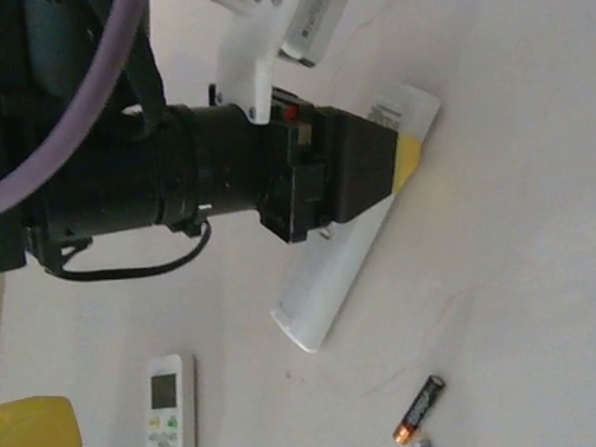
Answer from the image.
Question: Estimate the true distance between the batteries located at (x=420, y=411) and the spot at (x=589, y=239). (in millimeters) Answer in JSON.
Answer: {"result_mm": 130}

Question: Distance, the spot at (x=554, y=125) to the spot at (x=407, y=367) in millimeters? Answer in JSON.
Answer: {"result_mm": 159}

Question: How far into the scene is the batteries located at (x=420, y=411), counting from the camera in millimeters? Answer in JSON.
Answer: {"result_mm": 312}

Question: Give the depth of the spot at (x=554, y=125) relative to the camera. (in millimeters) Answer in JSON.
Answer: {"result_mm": 291}

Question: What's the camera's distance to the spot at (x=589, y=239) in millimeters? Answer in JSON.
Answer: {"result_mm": 268}

